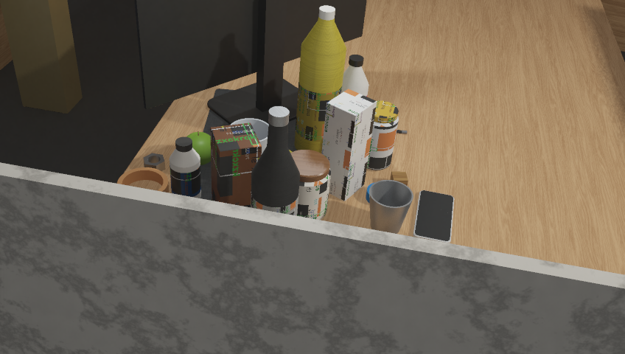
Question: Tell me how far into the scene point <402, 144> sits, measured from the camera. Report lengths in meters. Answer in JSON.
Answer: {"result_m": 1.48}

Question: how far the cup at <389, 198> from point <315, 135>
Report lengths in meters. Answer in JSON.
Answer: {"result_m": 0.22}

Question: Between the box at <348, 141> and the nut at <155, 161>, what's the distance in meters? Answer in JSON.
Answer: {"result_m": 0.40}

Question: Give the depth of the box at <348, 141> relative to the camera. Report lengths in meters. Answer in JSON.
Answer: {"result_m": 1.23}

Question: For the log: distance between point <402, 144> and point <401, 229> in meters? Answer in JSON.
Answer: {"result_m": 0.28}

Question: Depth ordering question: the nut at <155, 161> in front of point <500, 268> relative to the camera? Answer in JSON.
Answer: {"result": false}

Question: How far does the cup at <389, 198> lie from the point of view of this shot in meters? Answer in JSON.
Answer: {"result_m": 1.26}

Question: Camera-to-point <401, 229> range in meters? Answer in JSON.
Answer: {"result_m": 1.26}

